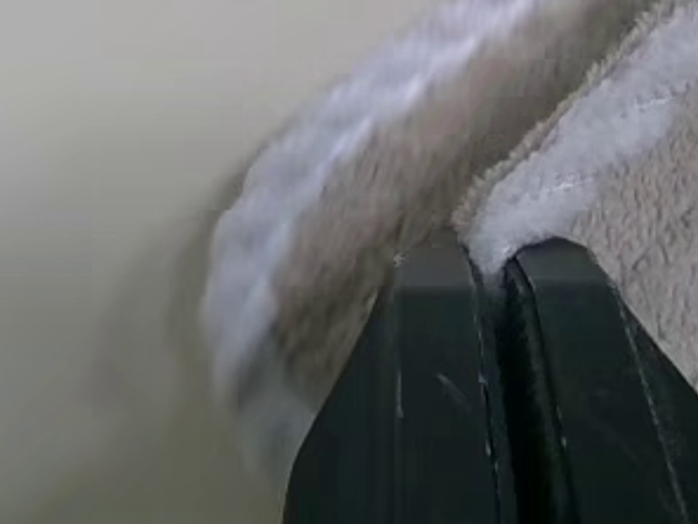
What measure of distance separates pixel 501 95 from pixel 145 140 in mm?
57

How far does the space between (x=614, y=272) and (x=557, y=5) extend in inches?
1.52

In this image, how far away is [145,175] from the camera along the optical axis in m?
0.139

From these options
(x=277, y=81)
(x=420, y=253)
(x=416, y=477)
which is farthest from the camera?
(x=277, y=81)

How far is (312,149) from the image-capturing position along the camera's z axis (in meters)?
0.115

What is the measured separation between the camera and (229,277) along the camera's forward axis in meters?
0.117

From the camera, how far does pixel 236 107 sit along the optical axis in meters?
0.138

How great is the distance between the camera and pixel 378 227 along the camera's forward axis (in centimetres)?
11.0

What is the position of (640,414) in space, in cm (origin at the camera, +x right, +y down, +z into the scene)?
(2.1, 1.1, 6.7)

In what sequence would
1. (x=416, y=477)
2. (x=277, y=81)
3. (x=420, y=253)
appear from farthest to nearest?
(x=277, y=81) → (x=420, y=253) → (x=416, y=477)

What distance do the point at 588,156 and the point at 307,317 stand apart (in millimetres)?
37

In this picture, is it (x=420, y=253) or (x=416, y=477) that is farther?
(x=420, y=253)

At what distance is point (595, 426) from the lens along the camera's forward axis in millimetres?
66

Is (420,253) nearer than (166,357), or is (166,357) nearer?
(420,253)

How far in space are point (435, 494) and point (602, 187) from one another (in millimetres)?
51

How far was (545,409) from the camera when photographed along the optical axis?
67 mm

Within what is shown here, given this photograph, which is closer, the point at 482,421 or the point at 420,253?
the point at 482,421

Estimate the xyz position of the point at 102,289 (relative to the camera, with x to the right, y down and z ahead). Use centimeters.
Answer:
(-3.5, 0.4, 13.3)

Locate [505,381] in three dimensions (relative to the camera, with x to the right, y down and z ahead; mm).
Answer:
(13, 10, 77)

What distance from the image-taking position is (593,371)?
0.069 m

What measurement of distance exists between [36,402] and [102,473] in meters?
0.015

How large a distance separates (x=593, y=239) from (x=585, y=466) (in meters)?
0.041

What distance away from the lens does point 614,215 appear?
10.1cm
